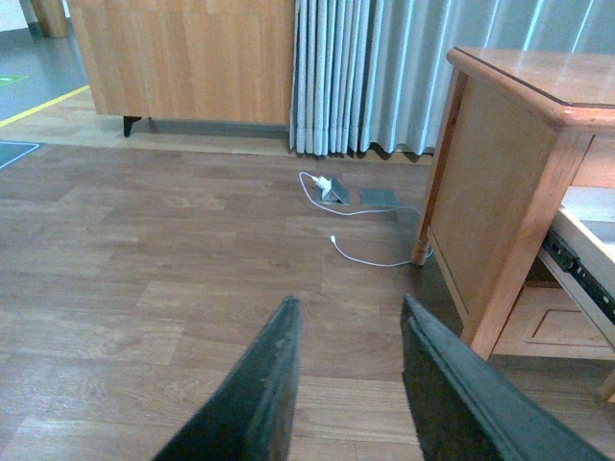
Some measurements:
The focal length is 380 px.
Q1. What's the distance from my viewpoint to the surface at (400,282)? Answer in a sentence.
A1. The surface at (400,282) sits 95.9 centimeters from the camera.

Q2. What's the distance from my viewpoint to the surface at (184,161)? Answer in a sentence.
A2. The surface at (184,161) sits 151.1 centimeters from the camera.

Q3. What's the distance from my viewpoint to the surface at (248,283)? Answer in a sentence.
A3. The surface at (248,283) sits 93.5 centimeters from the camera.

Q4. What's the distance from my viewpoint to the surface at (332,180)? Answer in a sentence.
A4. The surface at (332,180) sits 136.8 centimeters from the camera.

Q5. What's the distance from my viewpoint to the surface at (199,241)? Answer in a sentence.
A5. The surface at (199,241) sits 107.1 centimeters from the camera.

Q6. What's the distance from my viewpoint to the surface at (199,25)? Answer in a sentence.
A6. The surface at (199,25) sits 143.6 centimeters from the camera.

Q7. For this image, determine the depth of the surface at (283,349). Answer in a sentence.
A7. The surface at (283,349) appears at a camera distance of 7.5 centimeters.

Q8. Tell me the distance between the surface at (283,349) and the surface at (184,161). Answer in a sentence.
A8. distance from the surface at (283,349) to the surface at (184,161) is roughly 154.7 centimeters

